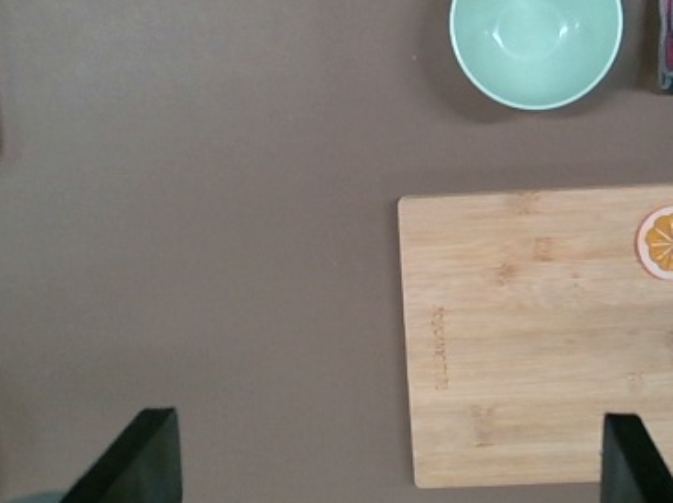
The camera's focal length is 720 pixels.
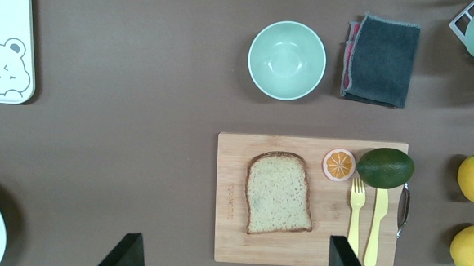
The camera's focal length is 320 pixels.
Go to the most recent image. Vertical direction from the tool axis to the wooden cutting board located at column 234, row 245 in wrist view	down
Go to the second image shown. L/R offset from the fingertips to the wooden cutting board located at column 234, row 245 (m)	0.03 left
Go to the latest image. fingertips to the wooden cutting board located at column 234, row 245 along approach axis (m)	0.39
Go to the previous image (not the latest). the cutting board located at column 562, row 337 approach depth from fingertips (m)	0.39
